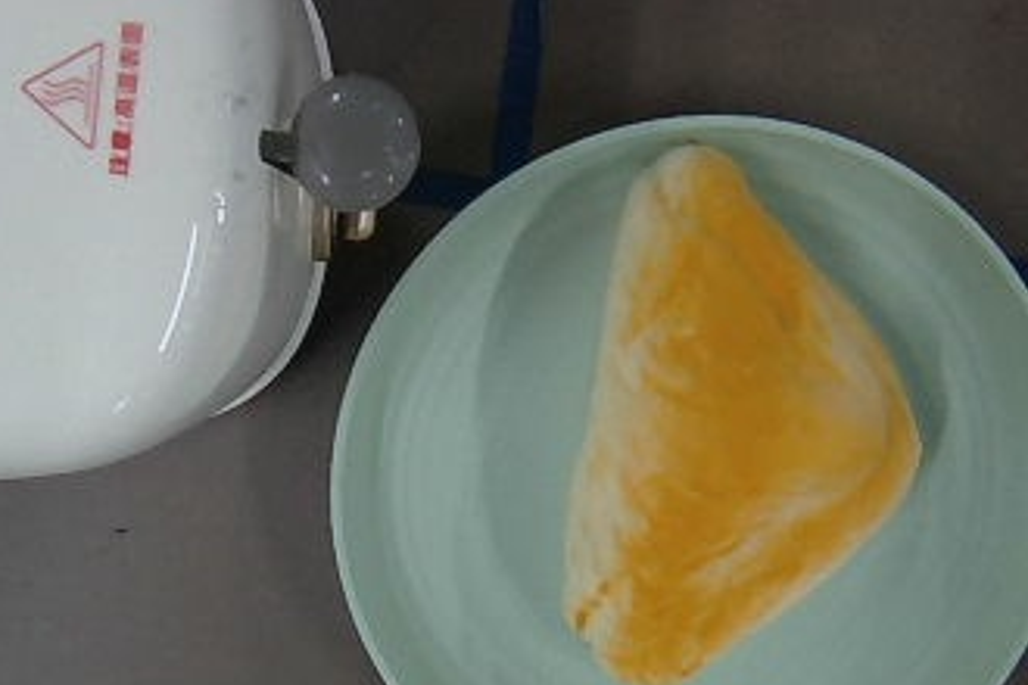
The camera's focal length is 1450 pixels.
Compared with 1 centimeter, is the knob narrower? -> No
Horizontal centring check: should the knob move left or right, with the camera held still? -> right
